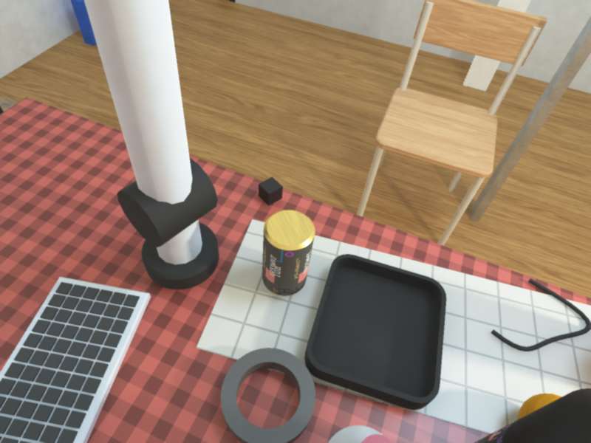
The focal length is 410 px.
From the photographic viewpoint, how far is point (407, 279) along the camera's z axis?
613 mm

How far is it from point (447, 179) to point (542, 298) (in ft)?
5.154

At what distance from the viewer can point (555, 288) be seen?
645 mm

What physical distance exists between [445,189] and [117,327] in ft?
6.061

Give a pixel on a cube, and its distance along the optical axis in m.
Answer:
(270, 191), 0.688 m

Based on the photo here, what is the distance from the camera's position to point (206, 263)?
0.583 meters

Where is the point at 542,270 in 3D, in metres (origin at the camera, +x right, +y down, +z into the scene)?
(1.078, 0.214, 1.789)

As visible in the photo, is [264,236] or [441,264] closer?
[264,236]

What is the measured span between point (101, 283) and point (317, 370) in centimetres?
33.0

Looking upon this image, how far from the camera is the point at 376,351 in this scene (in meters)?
0.551

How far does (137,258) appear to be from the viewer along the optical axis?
24.41 inches

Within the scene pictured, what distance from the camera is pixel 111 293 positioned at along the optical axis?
22.15 inches

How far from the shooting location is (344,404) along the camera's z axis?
50.9 centimetres

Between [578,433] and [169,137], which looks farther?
[169,137]

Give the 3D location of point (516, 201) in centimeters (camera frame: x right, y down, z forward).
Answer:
(110.4, -9.8, 204.7)

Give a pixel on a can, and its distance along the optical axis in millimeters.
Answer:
(287,252), 507 millimeters

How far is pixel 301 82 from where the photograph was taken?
8.451ft

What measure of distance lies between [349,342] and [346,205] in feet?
4.644
